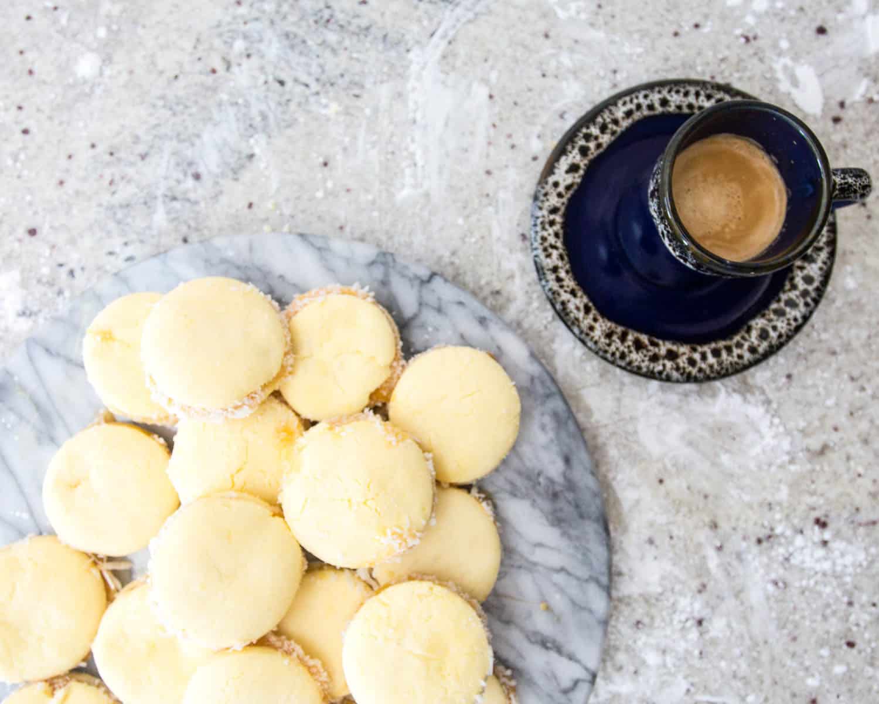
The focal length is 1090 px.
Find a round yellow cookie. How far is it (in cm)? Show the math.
Location: (223, 571)
Opposite edges: (172, 631), (272, 511)
Size in pixels = sqrt((272 - 172)**2 + (631 - 511)**2) = 156 px
Real size ~ 6.0 cm
Depth = focal length * real size / size in pixels = 1090 * 6.0 / 156 = 41.9 cm
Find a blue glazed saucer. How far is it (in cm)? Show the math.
Location: (639, 267)
Opposite edges: (565, 135), (742, 369)
Size in pixels = sqrt((742 - 565)**2 + (369 - 135)**2) = 293 px
Real size ~ 12.4 cm
Depth = focal length * real size / size in pixels = 1090 * 12.4 / 293 = 46.1 cm
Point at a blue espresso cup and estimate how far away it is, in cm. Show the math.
Location: (792, 169)
Opposite edges: (650, 202), (864, 171)
Size in pixels = sqrt((864 - 650)**2 + (202 - 171)**2) = 216 px
Real size ~ 8.1 cm
Depth = focal length * real size / size in pixels = 1090 * 8.1 / 216 = 40.9 cm
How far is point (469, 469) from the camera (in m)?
0.442
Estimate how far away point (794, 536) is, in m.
0.484
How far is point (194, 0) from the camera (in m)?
0.504
